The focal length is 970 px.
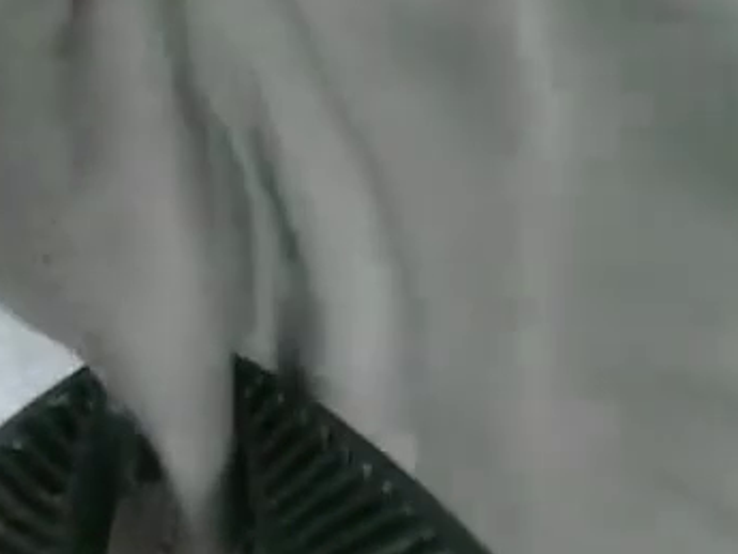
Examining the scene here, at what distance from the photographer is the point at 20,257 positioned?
12.7cm

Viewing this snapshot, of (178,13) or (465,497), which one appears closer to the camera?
(178,13)

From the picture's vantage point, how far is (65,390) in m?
0.12

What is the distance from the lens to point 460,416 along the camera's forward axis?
14.5 cm

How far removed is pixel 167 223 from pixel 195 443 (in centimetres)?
2.9

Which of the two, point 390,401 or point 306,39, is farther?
point 390,401

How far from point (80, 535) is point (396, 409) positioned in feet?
0.18

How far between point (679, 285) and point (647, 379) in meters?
0.01

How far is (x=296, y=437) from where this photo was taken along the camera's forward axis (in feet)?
0.39

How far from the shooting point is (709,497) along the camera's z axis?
5.94 inches

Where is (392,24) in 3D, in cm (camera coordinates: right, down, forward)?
(0.3, -3.0, 11.6)

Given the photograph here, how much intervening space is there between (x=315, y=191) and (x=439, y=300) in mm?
24

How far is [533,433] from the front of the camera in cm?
14.7

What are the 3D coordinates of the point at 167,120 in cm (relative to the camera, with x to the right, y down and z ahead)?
(-2.5, -1.9, 11.8)

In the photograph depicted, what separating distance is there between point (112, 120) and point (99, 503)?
4.6 cm

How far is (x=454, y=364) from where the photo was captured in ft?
0.46

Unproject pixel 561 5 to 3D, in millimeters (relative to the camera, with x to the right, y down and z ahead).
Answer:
(22, -31, 115)

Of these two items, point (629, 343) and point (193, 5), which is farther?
point (629, 343)

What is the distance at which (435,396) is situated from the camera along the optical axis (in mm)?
143

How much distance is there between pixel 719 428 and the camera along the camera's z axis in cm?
14.6

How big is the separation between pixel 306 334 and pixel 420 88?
0.121 ft
